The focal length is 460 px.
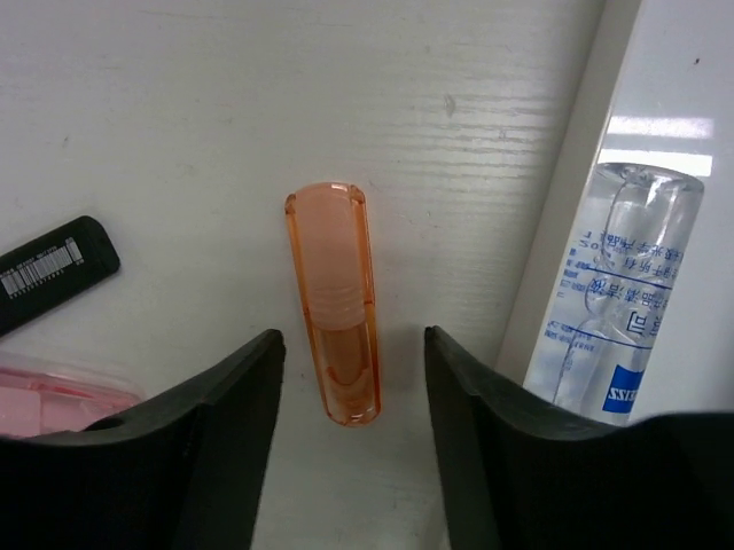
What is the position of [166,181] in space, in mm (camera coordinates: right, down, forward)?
(-75, -36, 168)

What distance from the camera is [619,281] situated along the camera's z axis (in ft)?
0.412

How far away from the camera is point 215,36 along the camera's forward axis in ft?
0.528

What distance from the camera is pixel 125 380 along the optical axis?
0.178 metres

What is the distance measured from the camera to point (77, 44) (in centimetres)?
16.6

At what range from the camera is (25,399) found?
0.561 ft

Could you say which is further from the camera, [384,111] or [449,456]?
[384,111]

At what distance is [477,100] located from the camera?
15.4cm

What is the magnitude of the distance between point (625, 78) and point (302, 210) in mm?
113

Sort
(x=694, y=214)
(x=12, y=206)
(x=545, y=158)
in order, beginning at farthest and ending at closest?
1. (x=12, y=206)
2. (x=545, y=158)
3. (x=694, y=214)

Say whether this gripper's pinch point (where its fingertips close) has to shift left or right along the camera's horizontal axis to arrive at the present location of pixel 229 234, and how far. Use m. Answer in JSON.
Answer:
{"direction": "left", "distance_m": 0.046}

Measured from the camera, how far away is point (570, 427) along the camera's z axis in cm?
6.7

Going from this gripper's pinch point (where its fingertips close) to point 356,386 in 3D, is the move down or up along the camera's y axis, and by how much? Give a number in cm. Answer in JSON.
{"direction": "down", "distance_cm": 1.8}

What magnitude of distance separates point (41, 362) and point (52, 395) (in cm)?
1.8

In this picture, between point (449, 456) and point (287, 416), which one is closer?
point (449, 456)

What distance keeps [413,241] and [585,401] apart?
0.243 ft

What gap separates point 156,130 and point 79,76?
1.42 inches

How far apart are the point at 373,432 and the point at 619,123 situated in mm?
137

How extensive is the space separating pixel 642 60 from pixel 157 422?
0.557 feet

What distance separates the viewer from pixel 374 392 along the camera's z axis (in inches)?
6.33

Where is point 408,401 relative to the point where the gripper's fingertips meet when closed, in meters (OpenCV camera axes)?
(0.020, 0.026, 0.017)

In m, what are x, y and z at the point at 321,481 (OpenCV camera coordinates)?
(-0.018, 0.078, 0.173)

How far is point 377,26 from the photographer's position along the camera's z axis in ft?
0.507

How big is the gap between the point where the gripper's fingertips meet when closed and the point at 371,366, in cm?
1.6

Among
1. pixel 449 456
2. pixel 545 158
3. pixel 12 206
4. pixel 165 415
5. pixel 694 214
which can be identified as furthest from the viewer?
pixel 12 206

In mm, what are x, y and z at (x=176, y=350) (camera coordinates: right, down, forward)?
(-74, 28, 174)

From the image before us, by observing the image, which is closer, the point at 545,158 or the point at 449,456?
the point at 449,456
